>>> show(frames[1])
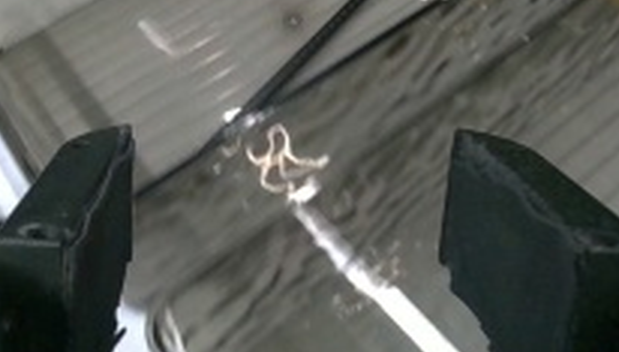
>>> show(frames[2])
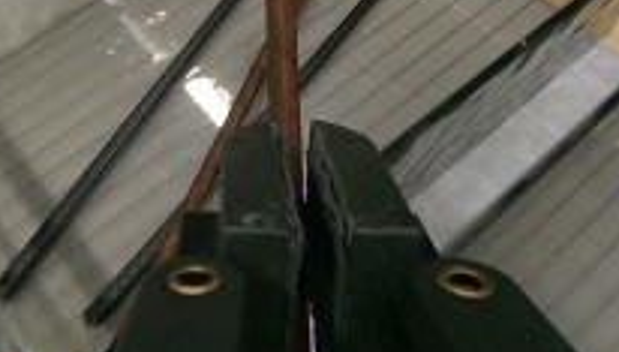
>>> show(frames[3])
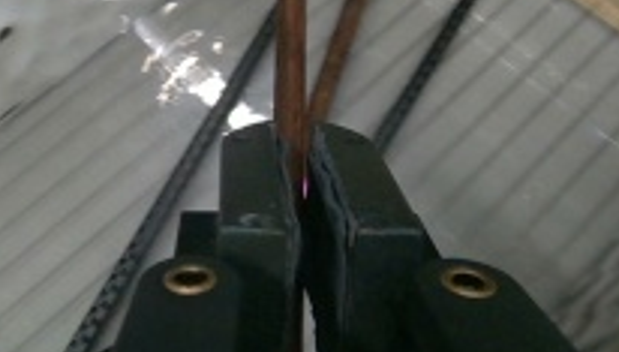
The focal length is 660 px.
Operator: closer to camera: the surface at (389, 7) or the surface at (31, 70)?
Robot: The surface at (31, 70).
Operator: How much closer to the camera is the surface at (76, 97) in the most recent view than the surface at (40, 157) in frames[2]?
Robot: 1.6 inches.
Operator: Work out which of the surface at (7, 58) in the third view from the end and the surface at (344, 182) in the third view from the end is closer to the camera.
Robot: The surface at (344, 182) in the third view from the end.
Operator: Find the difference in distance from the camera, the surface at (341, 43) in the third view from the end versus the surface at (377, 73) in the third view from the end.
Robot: 3.2 inches.
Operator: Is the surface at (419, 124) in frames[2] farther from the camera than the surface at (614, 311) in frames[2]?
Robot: No.
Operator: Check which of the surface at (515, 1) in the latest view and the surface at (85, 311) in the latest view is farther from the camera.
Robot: The surface at (515, 1) in the latest view.
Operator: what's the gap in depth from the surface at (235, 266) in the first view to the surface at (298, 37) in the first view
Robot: 4.8 inches.
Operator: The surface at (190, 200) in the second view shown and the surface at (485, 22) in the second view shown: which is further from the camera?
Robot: The surface at (485, 22) in the second view shown.
